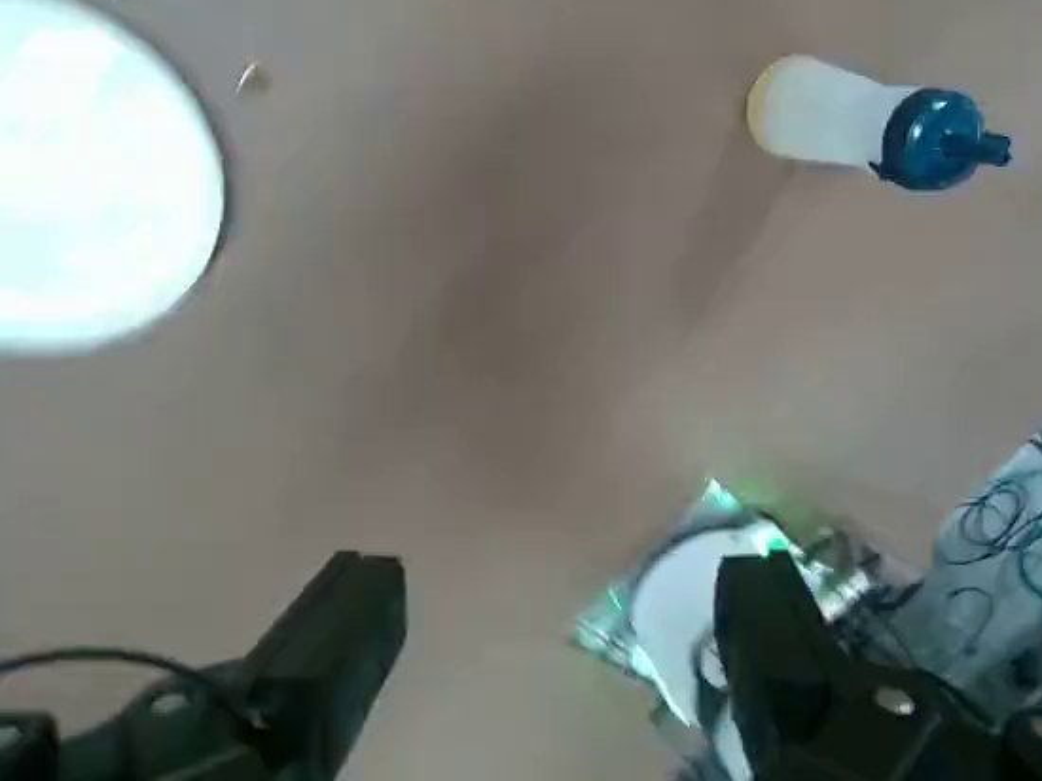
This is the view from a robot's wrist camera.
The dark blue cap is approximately 2.4 in in width.
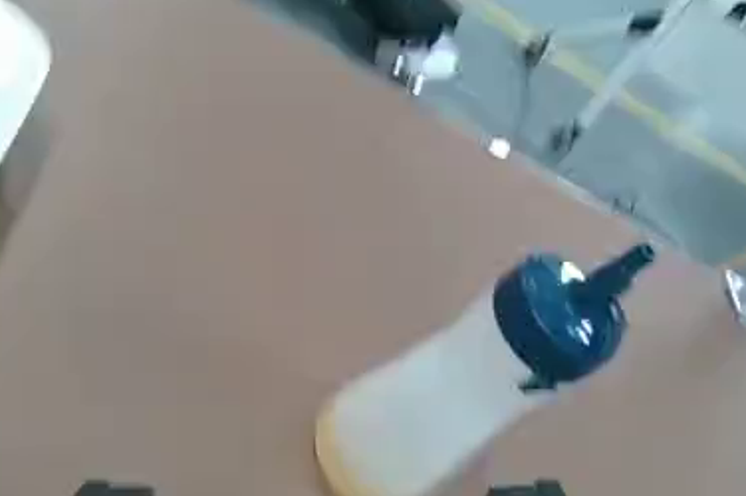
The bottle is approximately 2.0 in in width.
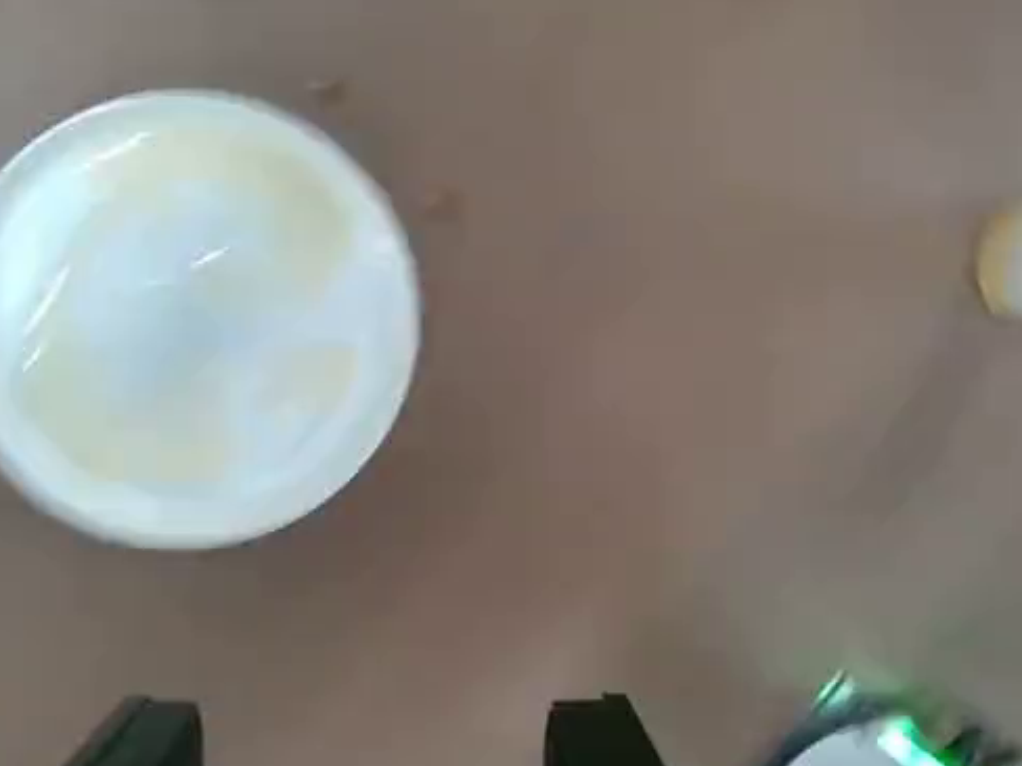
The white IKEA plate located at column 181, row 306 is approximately 7.4 in in width.
